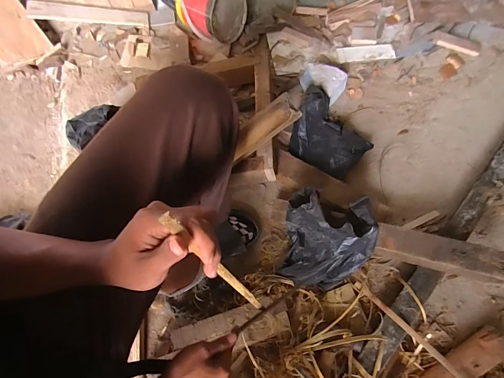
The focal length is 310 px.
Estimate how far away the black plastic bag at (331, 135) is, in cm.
83.1
